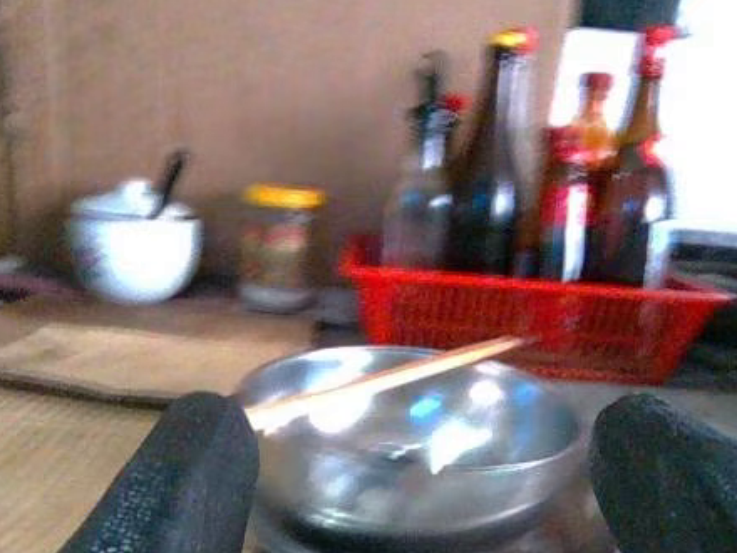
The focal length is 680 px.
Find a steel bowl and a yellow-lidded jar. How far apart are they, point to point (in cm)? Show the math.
Steel bowl: pixel (416, 478), depth ≈ 22.4 cm
Yellow-lidded jar: pixel (282, 213), depth ≈ 62.8 cm
Gap across the image ≈ 19.9 cm
Depth gap = 62.8 - 22.4 = 40.4 cm
Distance = √(gap across the image² + depth gap²) = √(19.9² + 40.4²) = 45.0 cm
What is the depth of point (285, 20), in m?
0.659
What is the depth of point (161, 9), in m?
0.656
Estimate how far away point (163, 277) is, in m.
0.635
